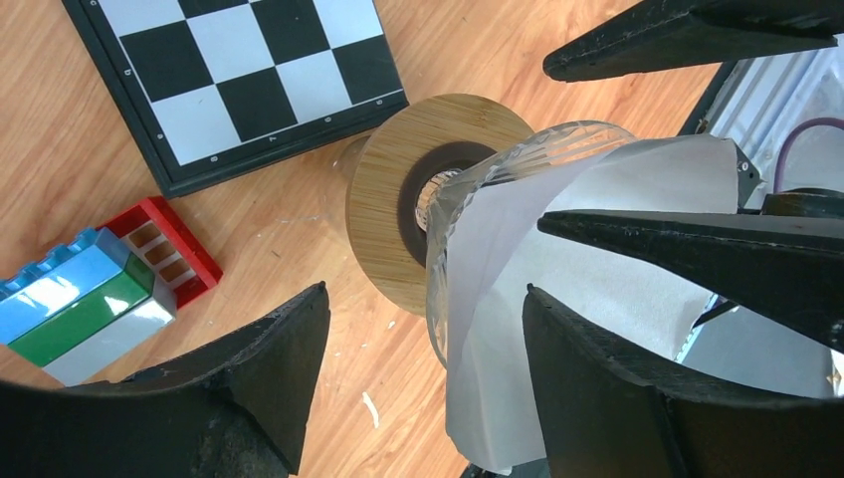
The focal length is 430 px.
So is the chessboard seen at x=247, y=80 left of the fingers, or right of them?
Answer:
Hmm, left.
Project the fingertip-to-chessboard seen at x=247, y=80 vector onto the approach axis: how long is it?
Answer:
Roughly 0.150 metres.
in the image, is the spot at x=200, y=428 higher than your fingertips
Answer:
No.
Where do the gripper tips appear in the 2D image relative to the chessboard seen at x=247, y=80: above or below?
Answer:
The gripper tips appear below the chessboard seen at x=247, y=80 in the 2D image.
